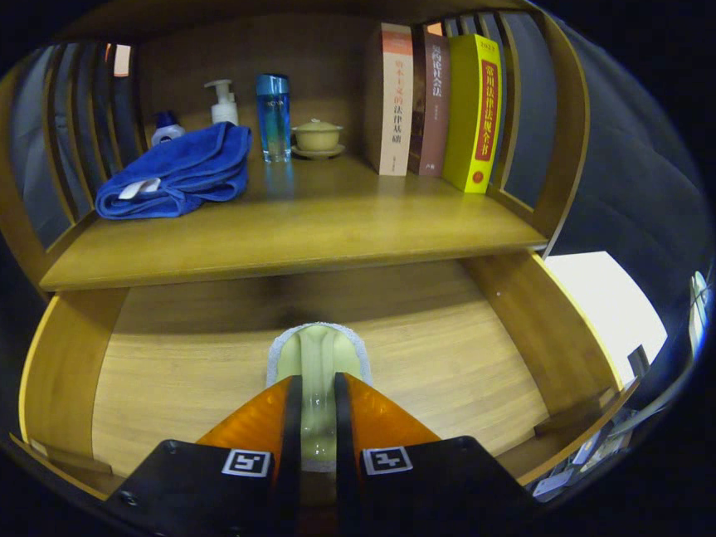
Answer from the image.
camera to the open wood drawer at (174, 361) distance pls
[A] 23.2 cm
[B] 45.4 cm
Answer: A
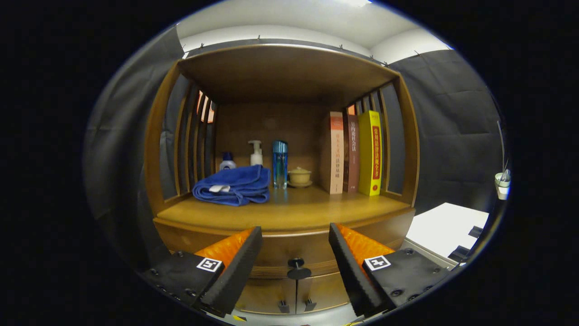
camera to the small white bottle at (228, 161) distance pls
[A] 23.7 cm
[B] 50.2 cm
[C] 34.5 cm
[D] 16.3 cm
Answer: B
